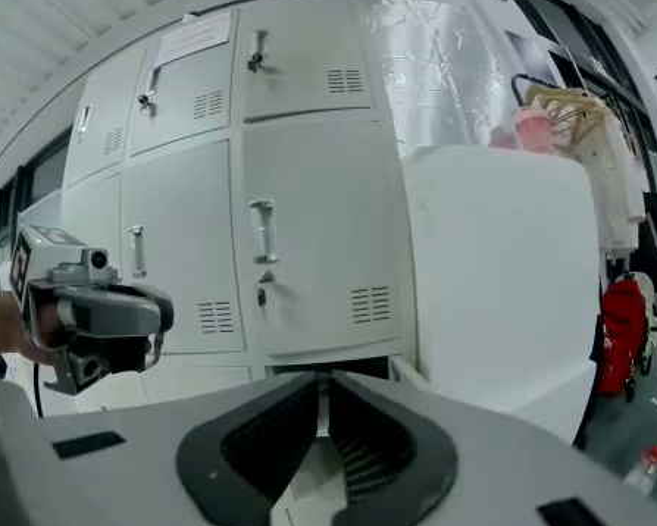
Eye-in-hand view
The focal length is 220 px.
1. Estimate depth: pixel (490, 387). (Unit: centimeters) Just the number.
37.0
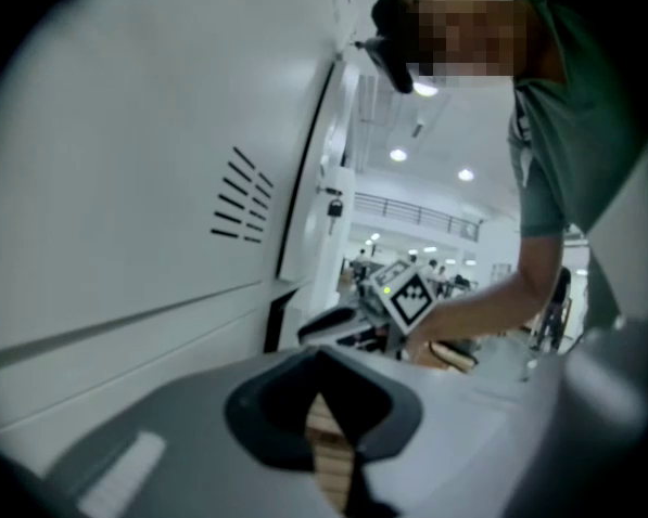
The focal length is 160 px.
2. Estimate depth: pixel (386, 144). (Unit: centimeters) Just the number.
455.5
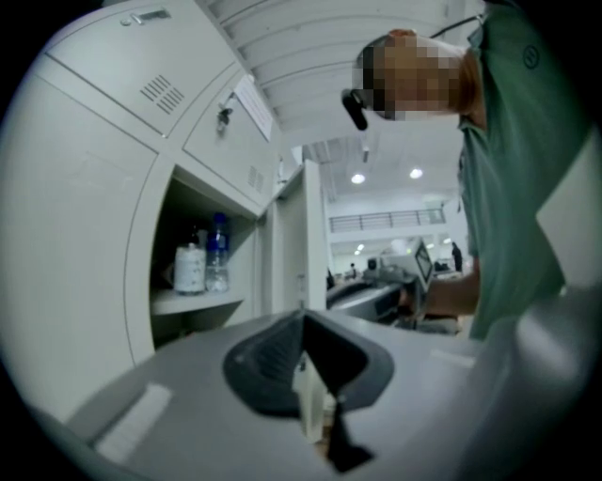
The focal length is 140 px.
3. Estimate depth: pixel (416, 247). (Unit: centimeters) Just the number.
17.1
